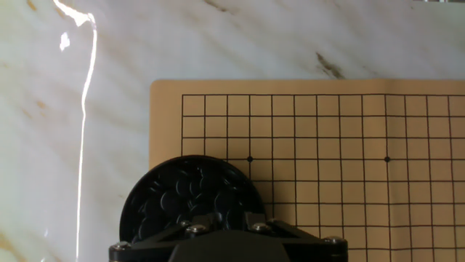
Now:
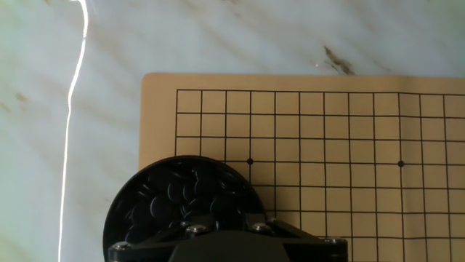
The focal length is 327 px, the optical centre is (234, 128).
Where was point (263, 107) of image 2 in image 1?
[261, 109]
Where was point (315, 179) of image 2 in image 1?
[309, 174]
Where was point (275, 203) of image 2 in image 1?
[272, 196]
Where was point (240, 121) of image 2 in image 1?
[240, 122]
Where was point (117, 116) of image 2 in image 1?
[128, 120]
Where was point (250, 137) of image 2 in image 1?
[249, 137]
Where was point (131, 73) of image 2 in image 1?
[140, 80]
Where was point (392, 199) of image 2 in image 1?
[380, 192]
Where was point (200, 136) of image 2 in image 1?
[204, 137]
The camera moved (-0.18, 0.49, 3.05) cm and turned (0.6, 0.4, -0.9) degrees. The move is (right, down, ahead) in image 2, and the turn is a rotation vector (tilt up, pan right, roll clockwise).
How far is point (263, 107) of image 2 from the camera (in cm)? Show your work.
In image 1: (261, 109)
Lens distortion: small
Without the rotation = (261, 109) rotated by (-0.6, -0.4, 0.9) degrees = (259, 113)
Parallax in y = 113 - 107 = 6 px, too small to triangulate
Depth ≈ 31.5 cm
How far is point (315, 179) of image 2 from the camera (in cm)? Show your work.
In image 1: (309, 174)
Lens distortion: small
Without the rotation = (309, 174) rotated by (-0.6, -0.4, 0.9) degrees = (306, 179)
Parallax in x = 306 - 315 = -9 px, too small to triangulate
Depth ≈ 30.9 cm
